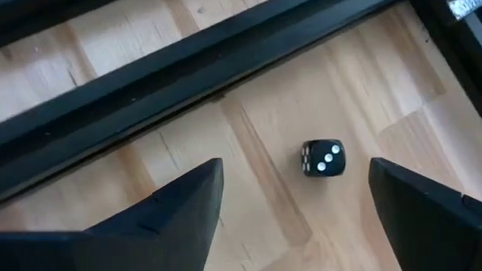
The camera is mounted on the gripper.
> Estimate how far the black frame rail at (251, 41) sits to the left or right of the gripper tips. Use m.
0.018 to the left
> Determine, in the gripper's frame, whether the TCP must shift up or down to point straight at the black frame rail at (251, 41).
up
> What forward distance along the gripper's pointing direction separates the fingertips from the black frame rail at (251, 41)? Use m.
0.015
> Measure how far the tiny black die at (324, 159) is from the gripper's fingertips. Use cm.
1.0
